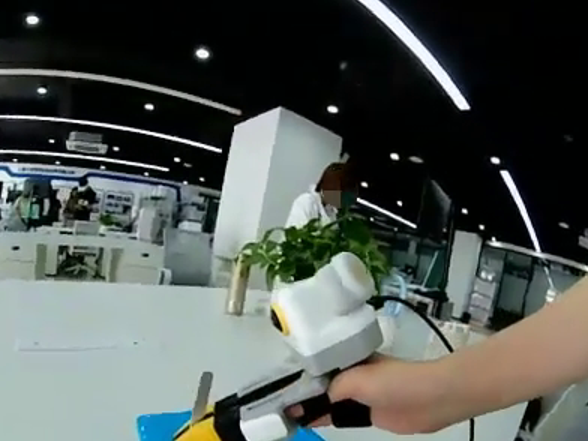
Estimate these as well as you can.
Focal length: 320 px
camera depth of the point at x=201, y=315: 81 cm
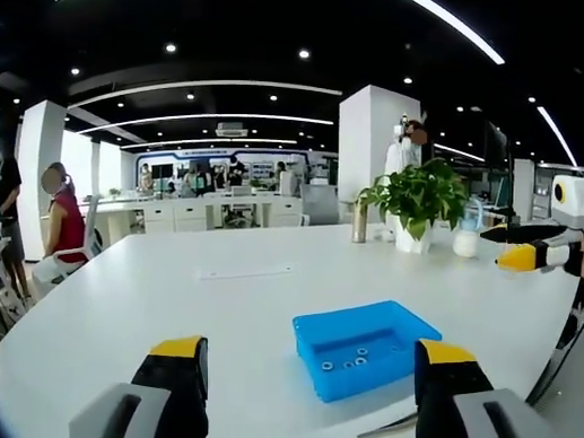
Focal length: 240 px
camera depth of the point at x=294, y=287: 52 cm
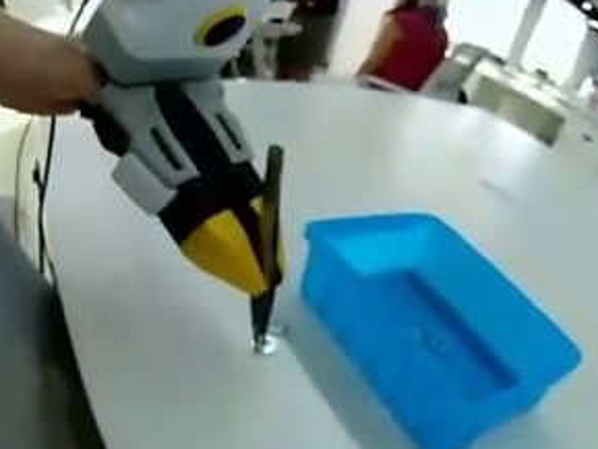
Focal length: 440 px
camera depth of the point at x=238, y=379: 24 cm
